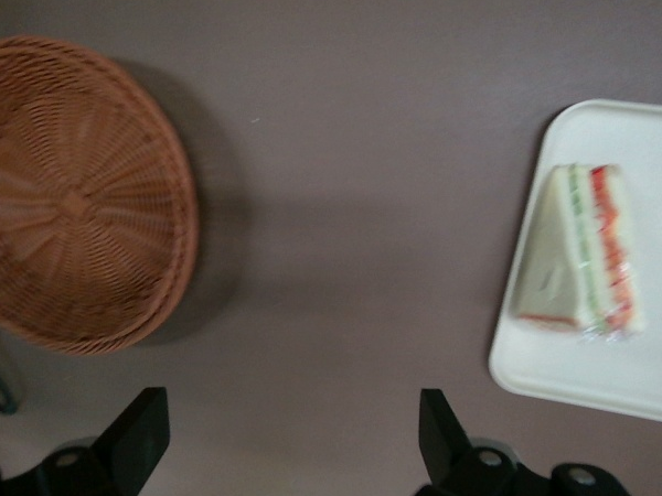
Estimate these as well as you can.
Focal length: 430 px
Depth of the sandwich @ x=580, y=254 from the viewer?
about 31.5 cm
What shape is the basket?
Round
Compute the depth of the cream tray @ x=625, y=368 in camera coordinates.
about 38.7 cm
depth from camera for the reddish-brown wicker basket @ x=67, y=191
about 43.1 cm
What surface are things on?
They are on a plain, smooth greyish-brown surface.
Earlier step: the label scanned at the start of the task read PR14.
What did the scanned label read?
PR14
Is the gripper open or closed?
The gripper is open, with its two black fingers wide apart.
What's the distance from my viewpoint to point x=594, y=241?
about 31.7 cm
